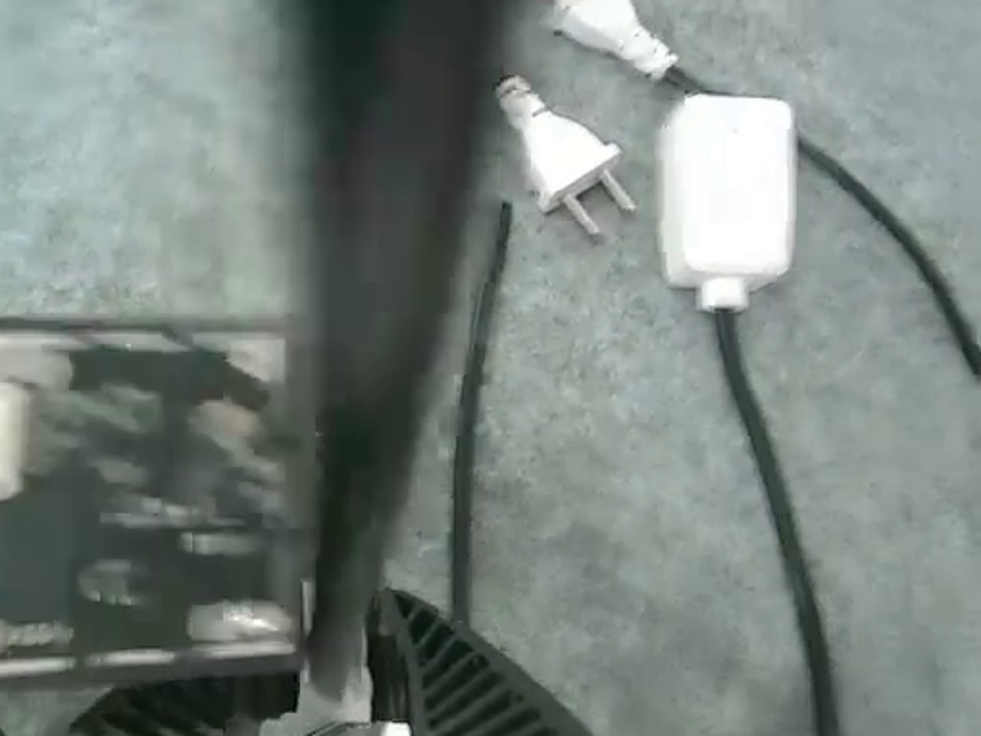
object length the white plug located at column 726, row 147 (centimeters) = 5.5
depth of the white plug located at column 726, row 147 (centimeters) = 22.5
